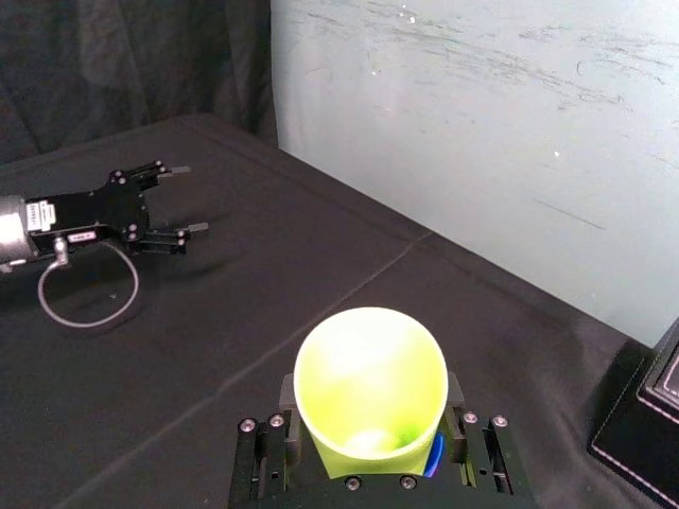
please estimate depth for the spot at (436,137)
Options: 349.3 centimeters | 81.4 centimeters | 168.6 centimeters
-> 81.4 centimeters
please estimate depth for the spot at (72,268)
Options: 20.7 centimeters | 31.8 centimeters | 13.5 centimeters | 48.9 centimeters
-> 48.9 centimeters
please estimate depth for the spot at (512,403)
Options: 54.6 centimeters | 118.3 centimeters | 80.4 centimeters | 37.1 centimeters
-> 37.1 centimeters
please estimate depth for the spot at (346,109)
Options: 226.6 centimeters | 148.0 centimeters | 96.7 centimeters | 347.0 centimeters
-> 96.7 centimeters
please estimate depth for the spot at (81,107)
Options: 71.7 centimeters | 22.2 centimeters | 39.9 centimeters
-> 71.7 centimeters
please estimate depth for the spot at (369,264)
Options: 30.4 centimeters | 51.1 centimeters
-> 51.1 centimeters
